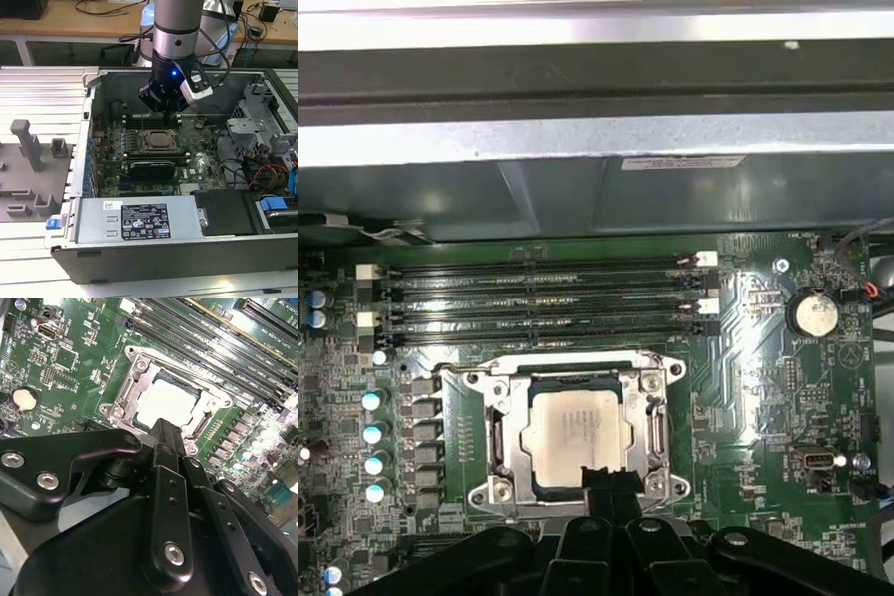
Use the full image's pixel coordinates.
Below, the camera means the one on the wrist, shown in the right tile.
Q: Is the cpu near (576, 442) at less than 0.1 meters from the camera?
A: no
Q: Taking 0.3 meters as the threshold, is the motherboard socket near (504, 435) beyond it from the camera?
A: no
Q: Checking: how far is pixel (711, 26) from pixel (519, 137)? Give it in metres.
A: about 0.037 meters
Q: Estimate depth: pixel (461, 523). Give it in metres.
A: about 0.226 meters
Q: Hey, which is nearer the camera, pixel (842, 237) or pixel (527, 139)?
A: pixel (527, 139)
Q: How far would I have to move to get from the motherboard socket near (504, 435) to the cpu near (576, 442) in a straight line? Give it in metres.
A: about 0.033 meters
